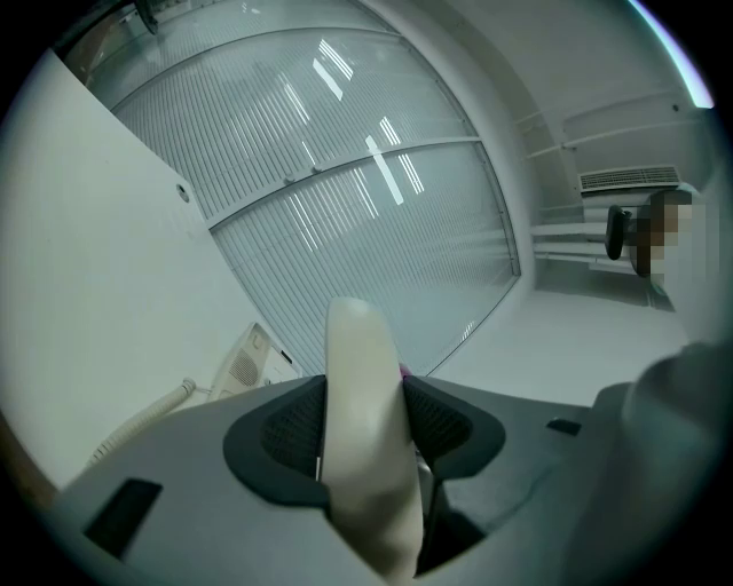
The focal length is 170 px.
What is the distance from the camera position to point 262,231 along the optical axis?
1.777ft

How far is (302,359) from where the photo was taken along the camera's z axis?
0.648m

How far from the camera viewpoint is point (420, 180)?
743 millimetres

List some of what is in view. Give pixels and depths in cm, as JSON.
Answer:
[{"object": "handset", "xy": [362, 434], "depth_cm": 7.0}]

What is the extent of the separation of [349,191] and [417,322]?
2.186ft

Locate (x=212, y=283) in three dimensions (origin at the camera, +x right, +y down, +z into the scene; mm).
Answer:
(-372, -23, 339)

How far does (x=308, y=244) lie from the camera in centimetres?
60.7

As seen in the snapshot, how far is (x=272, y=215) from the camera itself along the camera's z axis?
54.4 cm

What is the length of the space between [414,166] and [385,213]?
318mm

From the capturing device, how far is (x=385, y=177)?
2.223 feet

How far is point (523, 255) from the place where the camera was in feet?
3.714

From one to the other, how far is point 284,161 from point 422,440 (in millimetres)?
780

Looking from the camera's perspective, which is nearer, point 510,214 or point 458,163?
point 458,163

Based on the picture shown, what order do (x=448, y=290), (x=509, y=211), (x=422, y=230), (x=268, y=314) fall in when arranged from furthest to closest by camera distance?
(x=509, y=211) → (x=448, y=290) → (x=422, y=230) → (x=268, y=314)

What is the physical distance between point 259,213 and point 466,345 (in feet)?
4.108

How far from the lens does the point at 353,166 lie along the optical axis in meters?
0.617

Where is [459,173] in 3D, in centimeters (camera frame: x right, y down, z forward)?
(56.2, -71.5, 83.7)

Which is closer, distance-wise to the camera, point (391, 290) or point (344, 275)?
point (344, 275)
